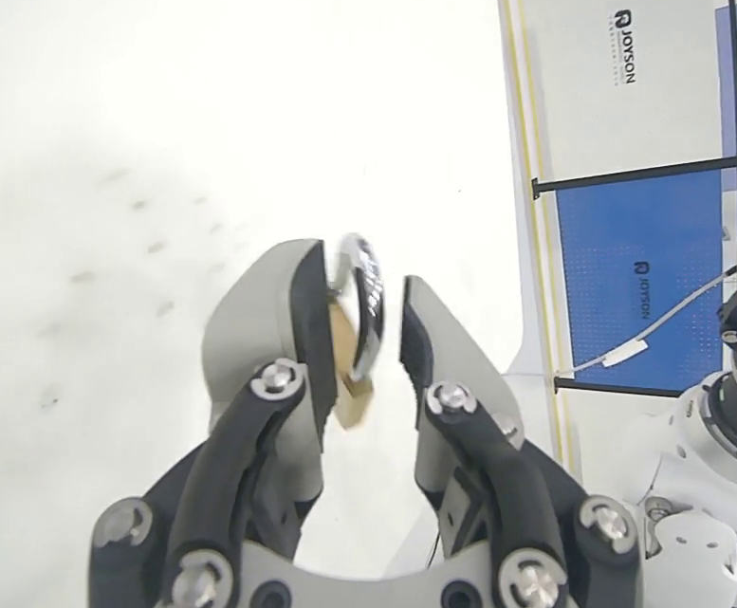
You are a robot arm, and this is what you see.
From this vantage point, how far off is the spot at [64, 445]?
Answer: 0.160 metres
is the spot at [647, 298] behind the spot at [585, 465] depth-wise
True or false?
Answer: false
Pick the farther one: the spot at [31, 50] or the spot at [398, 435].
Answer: the spot at [398, 435]
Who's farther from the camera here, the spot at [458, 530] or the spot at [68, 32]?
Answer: the spot at [68, 32]
